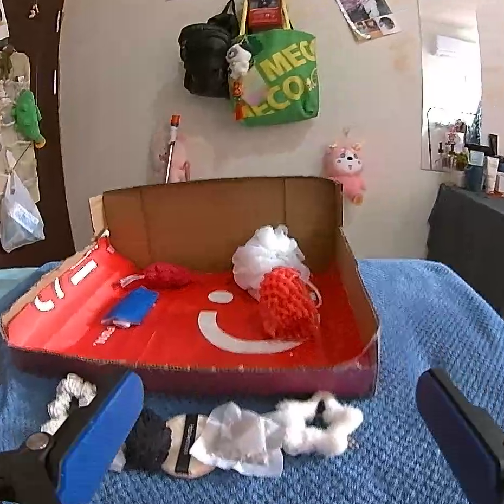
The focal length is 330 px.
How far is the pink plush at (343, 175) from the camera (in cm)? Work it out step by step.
Actual size ~ 20.3 cm
Edge pixels: (340, 146), (346, 197)
Apparent size = sqrt((346 - 340)**2 + (197 - 146)**2) = 51 px
Depth = focal length * actual size / apparent size = 330 * 20.3 / 51 = 131.4 cm
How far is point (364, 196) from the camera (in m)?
1.35
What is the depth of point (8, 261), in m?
1.08
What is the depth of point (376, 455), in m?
0.20
